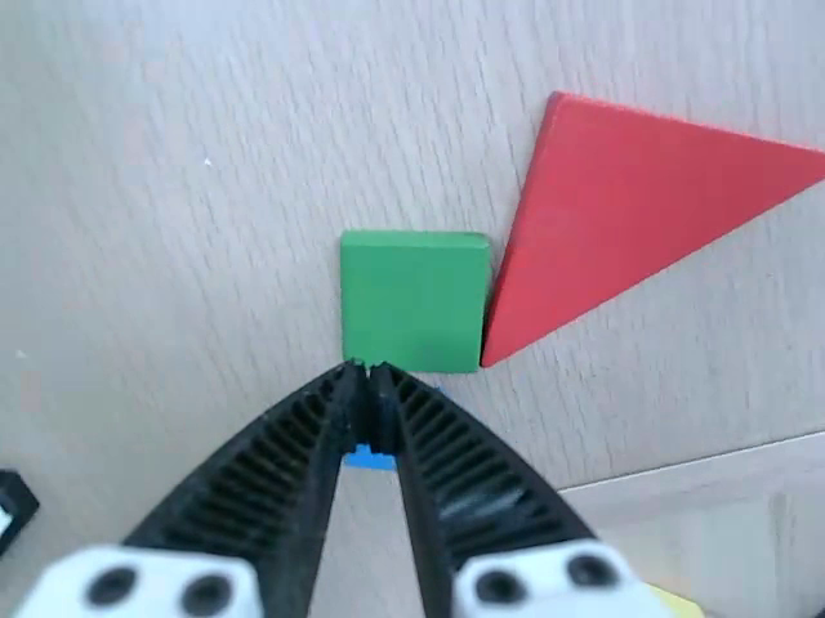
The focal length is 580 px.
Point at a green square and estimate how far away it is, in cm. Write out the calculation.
Location: (417, 299)
Opposite edges: (340, 299), (486, 303)
Apparent size = √((486 - 340)² + (303 - 299)²) = 146 px
Physical size ≈ 3.6 cm
Distance = focal length · physical size / apparent size = 580 · 3.6 / 146 = 14.3 cm
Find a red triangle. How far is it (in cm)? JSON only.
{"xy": [638, 207], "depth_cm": 13.7}
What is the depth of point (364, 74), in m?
0.132
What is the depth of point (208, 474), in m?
0.094
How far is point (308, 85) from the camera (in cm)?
13.3
